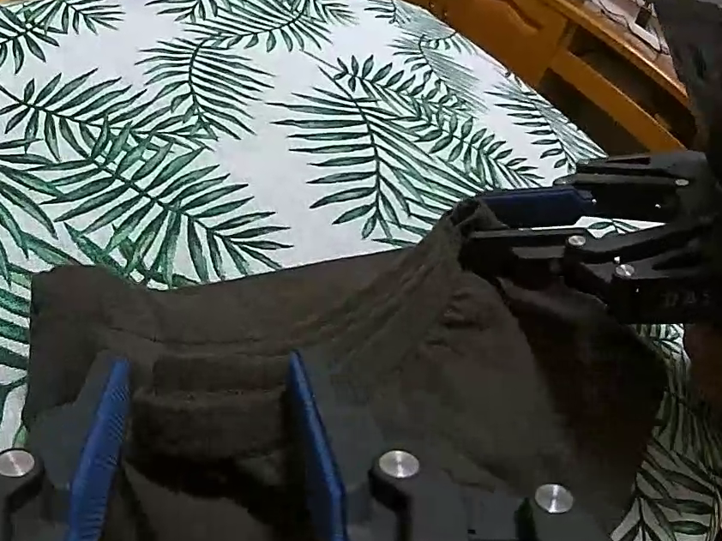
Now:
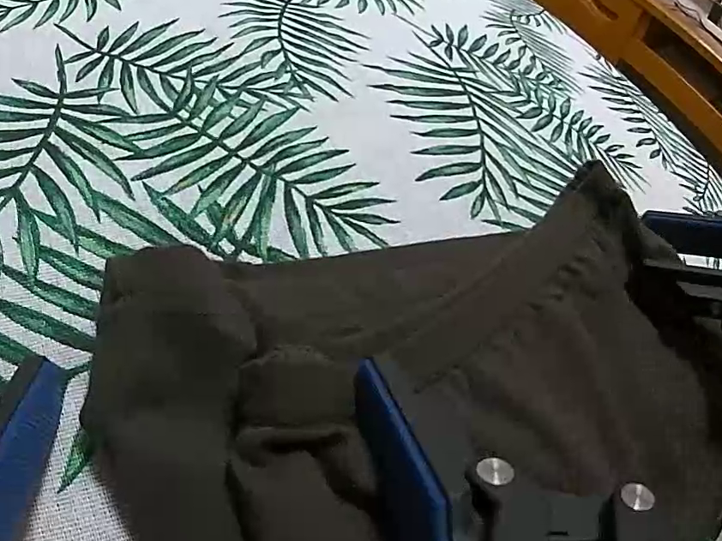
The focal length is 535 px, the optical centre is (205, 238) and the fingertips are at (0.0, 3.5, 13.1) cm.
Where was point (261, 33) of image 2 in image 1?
[172, 78]
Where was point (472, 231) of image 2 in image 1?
[362, 250]
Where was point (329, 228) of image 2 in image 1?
[228, 255]
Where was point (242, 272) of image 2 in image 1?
[152, 293]
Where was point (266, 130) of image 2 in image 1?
[173, 171]
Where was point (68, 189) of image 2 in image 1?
[0, 232]
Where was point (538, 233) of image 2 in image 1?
[423, 248]
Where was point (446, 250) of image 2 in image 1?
[339, 267]
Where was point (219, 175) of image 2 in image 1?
[130, 214]
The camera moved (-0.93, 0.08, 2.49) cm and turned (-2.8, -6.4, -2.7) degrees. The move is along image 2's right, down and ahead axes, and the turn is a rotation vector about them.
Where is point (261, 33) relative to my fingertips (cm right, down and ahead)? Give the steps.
Match in image 1: (172, 78)
Lens distortion: too large to triangulate
Estimated depth ≈ 23.5 cm
Right of the camera ≈ 2.6 cm
Down from the camera ≈ -9.6 cm
Offset = (right, down, depth) − fingertips = (2.6, -9.6, 23.5) − (0.0, 3.5, 13.1) = (2.6, -13.1, 10.4) cm
Would the fingertips close on that exact spot? no
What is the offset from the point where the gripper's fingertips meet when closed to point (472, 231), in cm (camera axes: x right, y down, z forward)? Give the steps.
Match in image 1: (362, 250)
Lens distortion: too large to triangulate
Estimated depth ≈ 16.6 cm
Right of the camera ≈ 9.1 cm
Down from the camera ≈ -0.2 cm
Offset = (right, down, depth) − fingertips = (9.1, -0.2, 16.6) − (0.0, 3.5, 13.1) = (9.1, -3.7, 3.5) cm
Would the fingertips close on that exact spot? no
